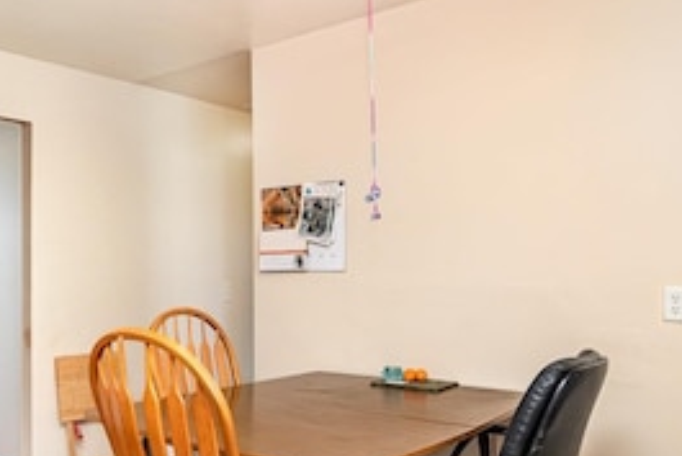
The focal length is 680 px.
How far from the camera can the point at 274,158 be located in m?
3.45

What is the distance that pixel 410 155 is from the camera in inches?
122

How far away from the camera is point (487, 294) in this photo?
2909mm

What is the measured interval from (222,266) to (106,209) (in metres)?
1.06

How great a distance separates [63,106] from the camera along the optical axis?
142 inches

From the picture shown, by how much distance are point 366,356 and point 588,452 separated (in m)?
0.90

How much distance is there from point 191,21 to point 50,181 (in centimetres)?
118

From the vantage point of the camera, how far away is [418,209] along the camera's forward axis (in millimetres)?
3073

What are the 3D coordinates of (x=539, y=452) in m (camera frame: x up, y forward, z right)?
(-0.57, 1.87, 0.46)

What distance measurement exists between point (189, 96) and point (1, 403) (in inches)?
89.9

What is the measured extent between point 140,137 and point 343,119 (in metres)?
1.47

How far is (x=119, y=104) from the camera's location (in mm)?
3967

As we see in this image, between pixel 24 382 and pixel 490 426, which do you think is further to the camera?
pixel 24 382

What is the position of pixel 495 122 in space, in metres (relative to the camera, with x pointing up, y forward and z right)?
(0.40, 2.94, 0.54)

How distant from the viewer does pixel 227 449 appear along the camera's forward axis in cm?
151

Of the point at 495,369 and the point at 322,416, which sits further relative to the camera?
the point at 495,369

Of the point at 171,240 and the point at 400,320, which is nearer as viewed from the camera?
the point at 400,320

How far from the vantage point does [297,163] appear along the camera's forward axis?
338cm

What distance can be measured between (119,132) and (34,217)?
2.64 ft

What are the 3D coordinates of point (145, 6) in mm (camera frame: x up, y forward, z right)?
(956, 2913, -856)

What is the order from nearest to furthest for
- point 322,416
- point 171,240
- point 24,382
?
point 322,416, point 24,382, point 171,240

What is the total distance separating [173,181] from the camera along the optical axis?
4.32 m

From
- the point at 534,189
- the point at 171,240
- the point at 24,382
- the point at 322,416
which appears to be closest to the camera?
the point at 322,416
